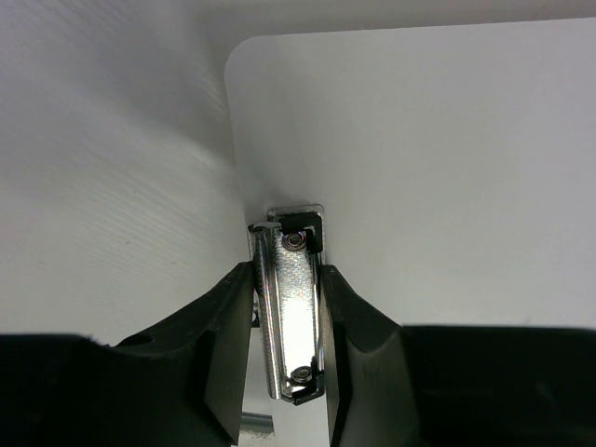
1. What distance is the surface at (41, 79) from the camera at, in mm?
130
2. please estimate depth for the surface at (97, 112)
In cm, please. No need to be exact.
14
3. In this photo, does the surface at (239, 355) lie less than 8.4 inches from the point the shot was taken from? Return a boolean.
true
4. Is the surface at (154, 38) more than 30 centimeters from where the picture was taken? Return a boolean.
false
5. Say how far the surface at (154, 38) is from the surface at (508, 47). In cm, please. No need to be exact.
14
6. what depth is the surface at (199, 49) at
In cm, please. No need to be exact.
14
